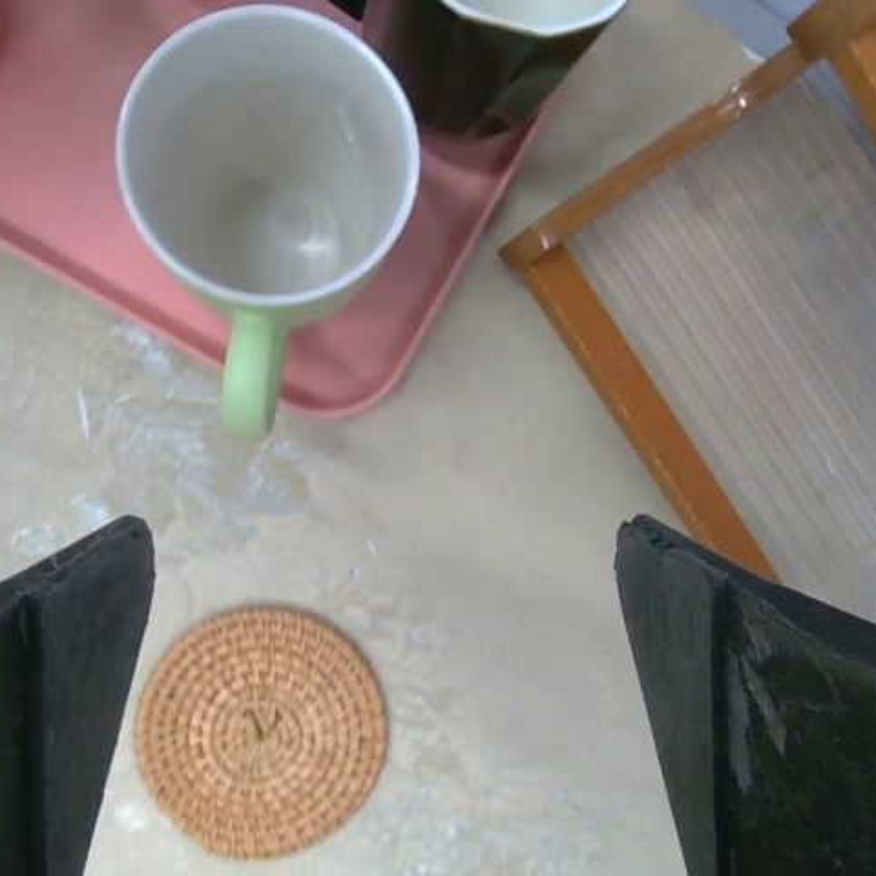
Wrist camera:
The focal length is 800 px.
Suppose the green cup at (267, 145) gets packed so it sits right over the black cup at (482, 59). In the photo, does the green cup at (267, 145) move right or left? Answer in JSON.
Answer: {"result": "right"}
A person stands across from the camera looking straight at it. To that person, is the black cup at (482, 59) on the right or left side of the green cup at (267, 145)? Answer in JSON.
Answer: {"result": "left"}
